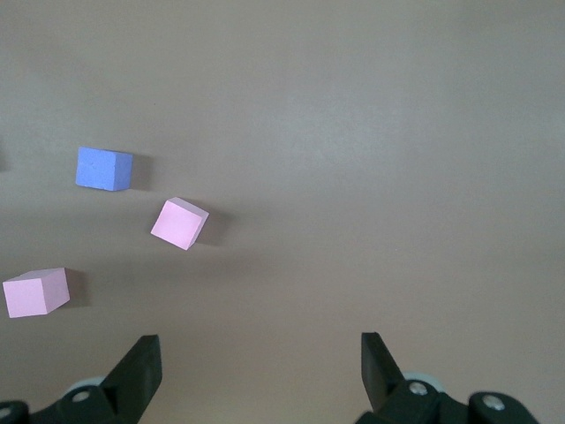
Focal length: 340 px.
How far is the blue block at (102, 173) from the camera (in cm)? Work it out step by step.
Actual size ≈ 5.8 cm
Edge pixels: (101, 188), (106, 151)
Size in pixels = √((106 − 101)² + (188 − 151)²) = 37 px
Depth = focal length × actual size / size in pixels = 340 × 5.8 / 37 = 53.3 cm
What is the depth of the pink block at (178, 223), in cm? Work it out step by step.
Actual size ≈ 6.8 cm
Edge pixels: (170, 242), (189, 203)
Size in pixels = √((189 − 170)² + (242 − 203)²) = 43 px
Depth = focal length × actual size / size in pixels = 340 × 6.8 / 43 = 53.8 cm
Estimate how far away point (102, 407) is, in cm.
9.7
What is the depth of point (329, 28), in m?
0.547
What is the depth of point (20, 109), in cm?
55.4
